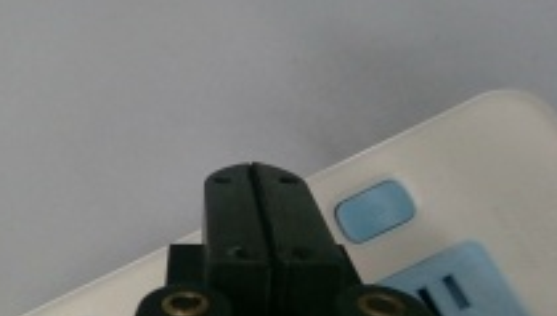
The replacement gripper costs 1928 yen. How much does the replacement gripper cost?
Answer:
1928 yen
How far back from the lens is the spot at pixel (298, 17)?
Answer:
The depth is 20.5 cm.
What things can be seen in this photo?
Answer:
A black gripper, a white plastic object with blue parts, and a plain grey surface are in view.
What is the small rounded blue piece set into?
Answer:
It is set into the white plastic object.
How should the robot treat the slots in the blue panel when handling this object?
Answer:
Keep metal parts out of them.
